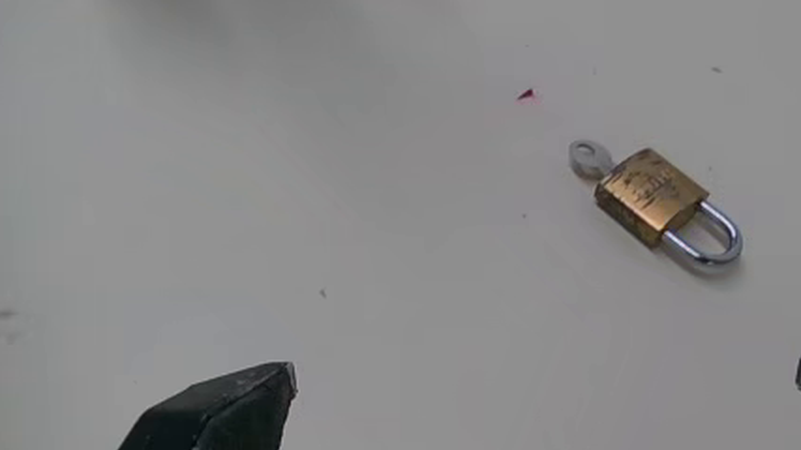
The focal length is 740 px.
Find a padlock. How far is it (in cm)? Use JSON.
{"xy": [644, 192], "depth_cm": 20.5}
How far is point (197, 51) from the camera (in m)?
0.226
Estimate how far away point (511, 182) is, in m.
0.211
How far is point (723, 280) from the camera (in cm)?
20.0
